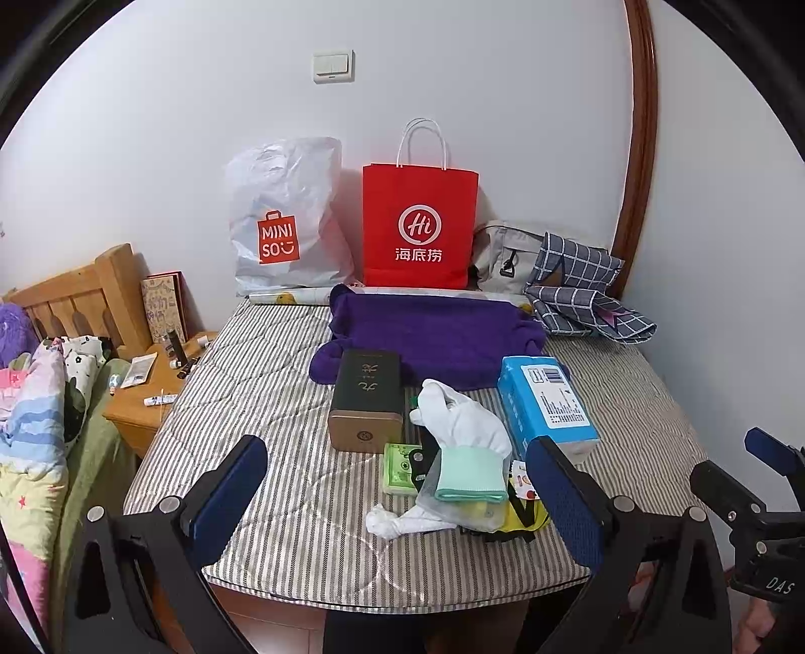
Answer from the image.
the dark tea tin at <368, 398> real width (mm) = 79
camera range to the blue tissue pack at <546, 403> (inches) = 13.5
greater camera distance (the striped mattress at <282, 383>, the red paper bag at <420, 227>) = red paper bag
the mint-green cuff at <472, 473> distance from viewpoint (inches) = 11.3
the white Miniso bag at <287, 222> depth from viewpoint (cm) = 52.3
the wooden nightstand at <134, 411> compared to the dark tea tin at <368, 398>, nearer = dark tea tin
